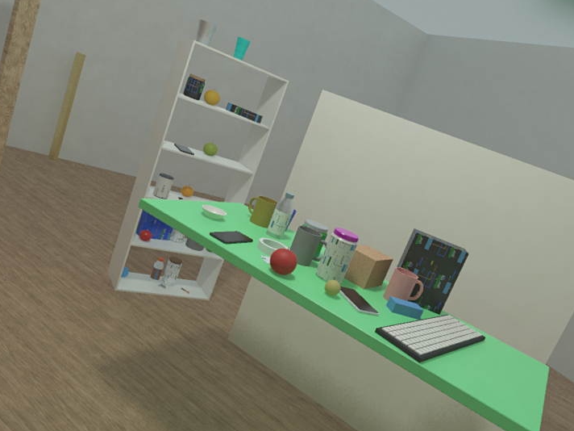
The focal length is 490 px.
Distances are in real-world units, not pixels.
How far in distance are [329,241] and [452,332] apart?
0.422 m

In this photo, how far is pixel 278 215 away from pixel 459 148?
761 millimetres

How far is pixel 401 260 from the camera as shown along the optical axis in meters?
1.533

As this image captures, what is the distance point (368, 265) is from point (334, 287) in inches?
8.68

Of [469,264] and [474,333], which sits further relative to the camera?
[469,264]

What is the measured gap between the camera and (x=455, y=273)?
4.873 feet

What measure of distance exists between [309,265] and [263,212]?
0.316m

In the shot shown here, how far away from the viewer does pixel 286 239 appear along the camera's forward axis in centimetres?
170.7

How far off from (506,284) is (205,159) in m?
1.475

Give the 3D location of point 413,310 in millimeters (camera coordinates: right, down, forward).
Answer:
(357, 268, 1380)

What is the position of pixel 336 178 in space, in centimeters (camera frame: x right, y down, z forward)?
(21.4, -15.8, 211.7)

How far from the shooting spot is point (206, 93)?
243.2 centimetres

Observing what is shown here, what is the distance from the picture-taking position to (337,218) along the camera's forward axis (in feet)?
6.936

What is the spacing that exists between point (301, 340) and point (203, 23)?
5.003 ft

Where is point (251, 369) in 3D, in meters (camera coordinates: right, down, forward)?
(-0.159, 0.697, 2.225)

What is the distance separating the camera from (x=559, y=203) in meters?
1.688

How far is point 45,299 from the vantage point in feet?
7.111

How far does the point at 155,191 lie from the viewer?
2428 millimetres

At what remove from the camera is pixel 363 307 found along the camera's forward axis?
1291 mm
